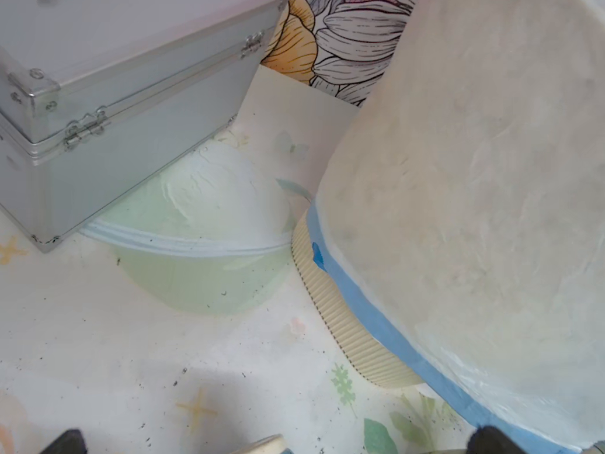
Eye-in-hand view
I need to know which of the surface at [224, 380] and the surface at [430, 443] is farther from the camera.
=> The surface at [430, 443]
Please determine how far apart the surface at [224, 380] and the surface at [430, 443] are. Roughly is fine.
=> 0.22m
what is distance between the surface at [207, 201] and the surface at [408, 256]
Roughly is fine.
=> 0.22m
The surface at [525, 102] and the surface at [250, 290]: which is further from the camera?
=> The surface at [250, 290]
